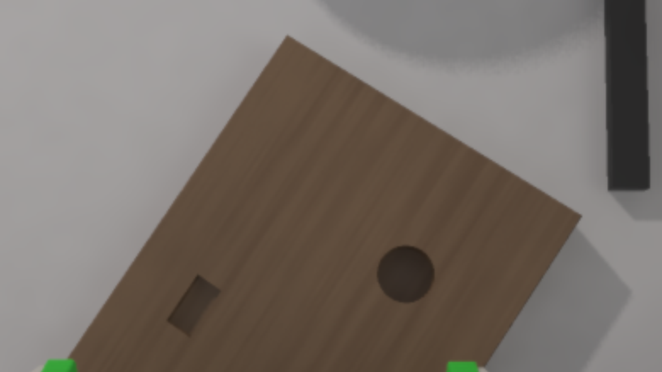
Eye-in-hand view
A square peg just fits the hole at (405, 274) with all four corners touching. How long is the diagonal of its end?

Approx. 15 millimeters

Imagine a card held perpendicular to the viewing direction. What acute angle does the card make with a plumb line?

Approx. 79°

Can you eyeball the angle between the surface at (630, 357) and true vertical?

Approx. 90°

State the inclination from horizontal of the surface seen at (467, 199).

Approx. 0°

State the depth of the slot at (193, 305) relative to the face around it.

Approx. 4 millimeters

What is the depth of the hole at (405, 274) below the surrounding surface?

Approx. 10 millimeters

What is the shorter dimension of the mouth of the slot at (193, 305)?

Approx. 8 millimeters

